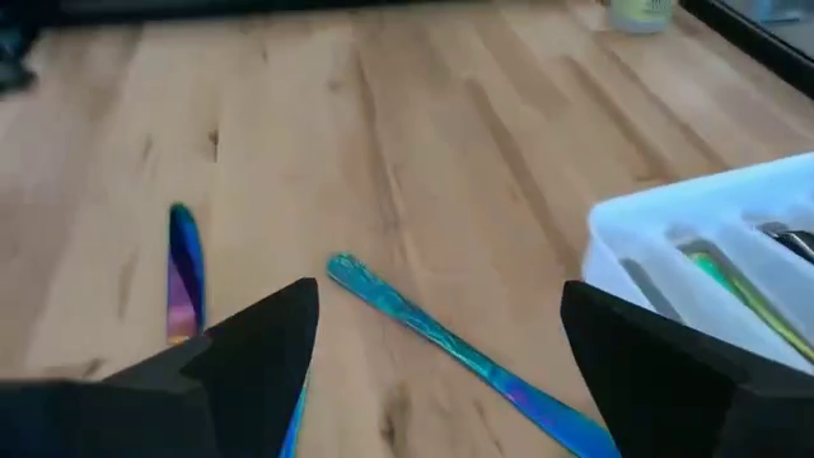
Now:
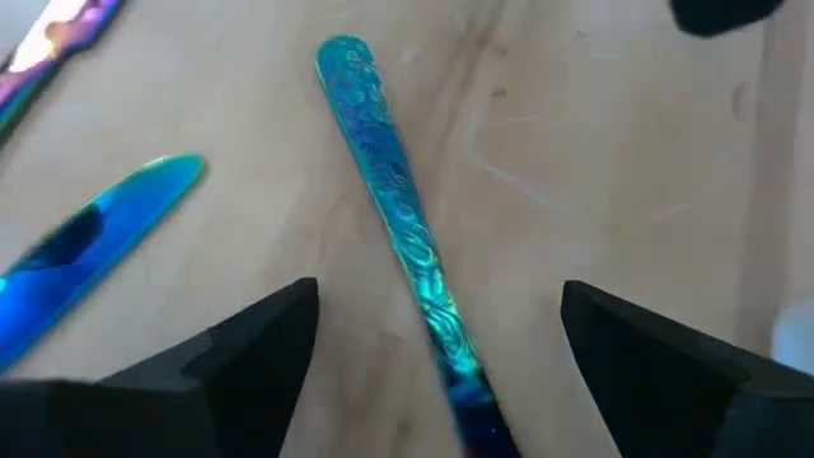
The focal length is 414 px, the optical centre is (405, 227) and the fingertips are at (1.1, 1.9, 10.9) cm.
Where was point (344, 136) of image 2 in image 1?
[368, 299]
